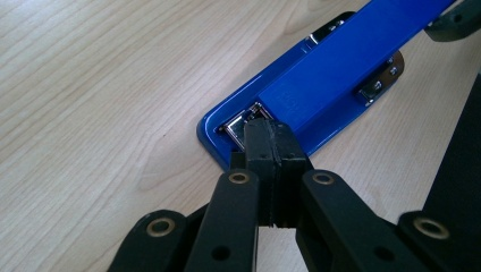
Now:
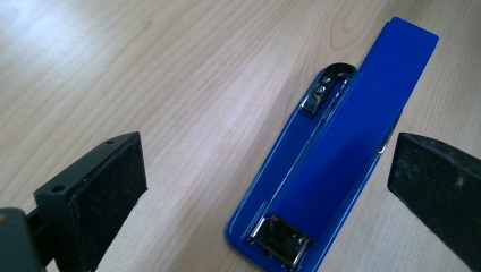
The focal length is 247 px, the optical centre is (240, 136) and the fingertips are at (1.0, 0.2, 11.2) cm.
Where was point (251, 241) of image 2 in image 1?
[222, 133]
